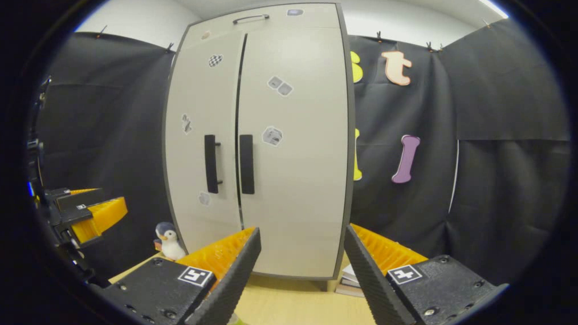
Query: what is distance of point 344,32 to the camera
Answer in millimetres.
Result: 323 millimetres
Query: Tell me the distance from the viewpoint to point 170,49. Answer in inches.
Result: 34.0 inches
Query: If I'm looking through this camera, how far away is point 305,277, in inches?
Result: 16.5 inches
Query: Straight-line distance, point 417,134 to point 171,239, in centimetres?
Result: 127.5 centimetres
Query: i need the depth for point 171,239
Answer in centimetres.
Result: 53.6 centimetres
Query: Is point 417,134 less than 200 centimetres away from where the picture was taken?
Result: Yes
